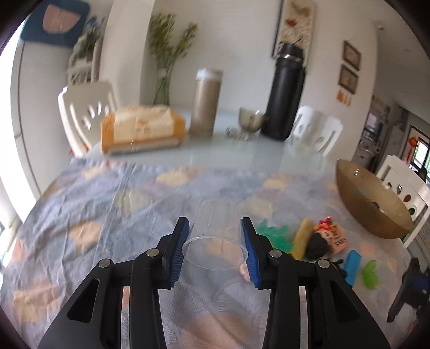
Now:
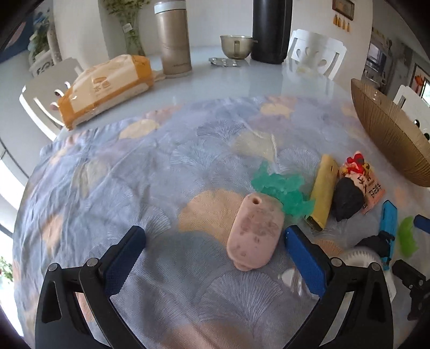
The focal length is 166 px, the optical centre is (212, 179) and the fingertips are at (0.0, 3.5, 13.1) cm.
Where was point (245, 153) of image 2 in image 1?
[251, 213]
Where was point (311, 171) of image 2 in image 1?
[293, 229]
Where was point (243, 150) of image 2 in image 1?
[250, 211]
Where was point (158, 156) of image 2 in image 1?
[191, 204]
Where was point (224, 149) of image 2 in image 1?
[238, 208]
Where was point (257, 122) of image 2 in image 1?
[260, 193]
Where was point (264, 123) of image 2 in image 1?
[265, 194]
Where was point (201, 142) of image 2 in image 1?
[222, 200]
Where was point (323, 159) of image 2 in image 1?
[303, 222]
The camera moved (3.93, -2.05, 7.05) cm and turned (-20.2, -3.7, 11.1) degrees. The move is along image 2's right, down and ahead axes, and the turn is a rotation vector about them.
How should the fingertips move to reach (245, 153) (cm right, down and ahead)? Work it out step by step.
Match in image 1: (251, 213)
Lens distortion: small
With the camera's turn undone = (251, 213) rotated by (20.2, 3.7, -11.1) degrees = (263, 145)
Shift in x = 263 − 245 = 18 px
Pixels from centre = 263 − 212 = 51 px
Depth = (focal length × move right − pixels from centre × move ahead) / shift = (166 × 3.93 − 51 × 7.05) / 18 = (652.38 − 359.55) / 18 = 292.83 / 18 = 16.3 cm
Right of the camera = (x − centre x) × depth / focal length = (245 − 212) × 16.3 / 166 = 3.2 cm
Down from the camera = (y − centre y) × depth / focal length = (153 − 179) × 16.3 / 166 = -2.6 cm
From the fingertips = (right, down, depth) − fingertips = (3.2, -2.6, 16.3) − (0.0, 3.5, 13.1) = (3.2, -6.1, 3.2) cm
Between the fingers? no
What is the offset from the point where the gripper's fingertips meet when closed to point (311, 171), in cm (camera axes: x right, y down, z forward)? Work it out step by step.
Match in image 1: (293, 229)
Lens distortion: too large to triangulate
Depth by eye ≈ 14.6 cm
Right of the camera ≈ 9.9 cm
Down from the camera ≈ -0.8 cm
From the fingertips = (right, down, depth) − fingertips = (9.9, -0.8, 14.6) − (0.0, 3.5, 13.1) = (9.9, -4.3, 1.5) cm
Between the fingers? no
